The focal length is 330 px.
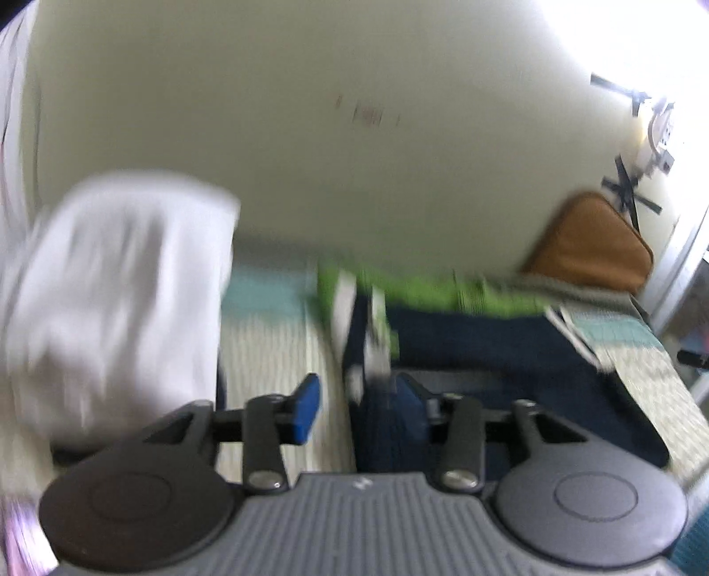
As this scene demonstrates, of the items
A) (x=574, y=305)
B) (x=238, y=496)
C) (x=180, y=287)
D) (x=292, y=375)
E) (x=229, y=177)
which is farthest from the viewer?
(x=574, y=305)

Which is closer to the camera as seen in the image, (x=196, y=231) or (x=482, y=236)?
(x=196, y=231)

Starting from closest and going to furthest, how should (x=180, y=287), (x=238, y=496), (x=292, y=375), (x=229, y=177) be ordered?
(x=238, y=496) < (x=180, y=287) < (x=292, y=375) < (x=229, y=177)

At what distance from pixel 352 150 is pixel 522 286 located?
0.338 m

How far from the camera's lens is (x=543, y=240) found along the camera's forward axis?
0.488m

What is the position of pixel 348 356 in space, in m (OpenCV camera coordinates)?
(-0.011, 0.041, 0.303)

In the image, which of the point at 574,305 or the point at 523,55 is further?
the point at 574,305

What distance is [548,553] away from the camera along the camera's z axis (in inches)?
1.48

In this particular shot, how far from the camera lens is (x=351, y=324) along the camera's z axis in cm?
34.0

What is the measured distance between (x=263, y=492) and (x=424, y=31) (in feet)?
1.470

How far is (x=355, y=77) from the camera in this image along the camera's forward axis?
326mm

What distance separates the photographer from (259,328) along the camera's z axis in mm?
320

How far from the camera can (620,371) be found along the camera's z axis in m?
0.372

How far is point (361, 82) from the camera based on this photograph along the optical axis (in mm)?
331

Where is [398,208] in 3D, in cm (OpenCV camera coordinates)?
(5.1, -14.1, 43.9)

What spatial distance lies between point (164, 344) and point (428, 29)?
1.393ft

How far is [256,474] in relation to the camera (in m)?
0.062

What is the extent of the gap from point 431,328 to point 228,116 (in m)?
0.351

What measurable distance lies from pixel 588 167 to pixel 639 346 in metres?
0.327

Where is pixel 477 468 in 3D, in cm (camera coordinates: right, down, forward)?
(2.6, 3.4, 6.5)

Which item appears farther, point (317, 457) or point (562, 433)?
point (317, 457)

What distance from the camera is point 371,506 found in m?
0.054

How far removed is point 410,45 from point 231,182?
286 millimetres
